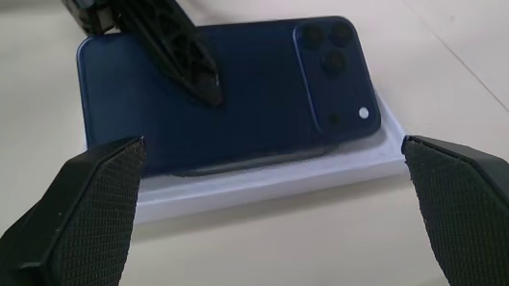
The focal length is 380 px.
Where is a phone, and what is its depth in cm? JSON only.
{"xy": [298, 91], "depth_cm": 21.3}
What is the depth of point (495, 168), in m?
0.07
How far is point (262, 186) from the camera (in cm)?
20.1
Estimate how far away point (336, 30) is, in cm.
23.0
